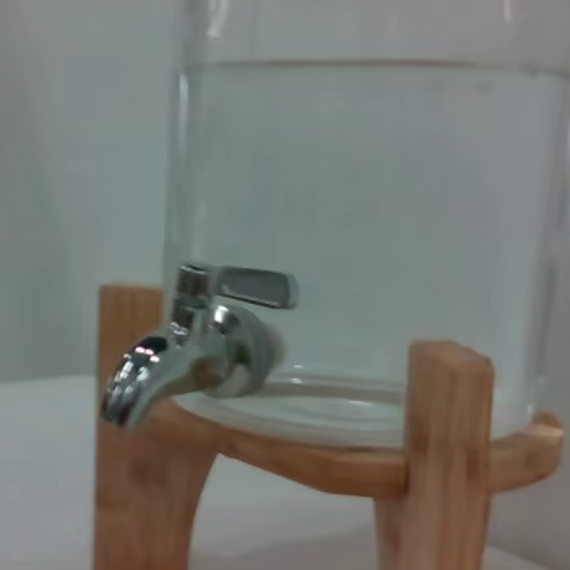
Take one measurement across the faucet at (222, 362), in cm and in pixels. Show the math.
Physical size ≈ 4.1 cm
Endpoints: (165, 326), (260, 386)
Size in the image = √((260 - 165)² + (386 - 326)²) = 112 px
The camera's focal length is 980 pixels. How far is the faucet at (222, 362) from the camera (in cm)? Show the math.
Depth = focal length × physical size / size in the image = 980 × 4.1 / 112 = 35.9 cm
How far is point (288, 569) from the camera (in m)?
0.51
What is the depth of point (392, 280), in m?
0.34
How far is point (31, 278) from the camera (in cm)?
94.4
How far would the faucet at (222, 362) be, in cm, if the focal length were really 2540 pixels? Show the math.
Depth = focal length × physical size / size in the image = 2540 × 4.1 / 112 = 93.0 cm
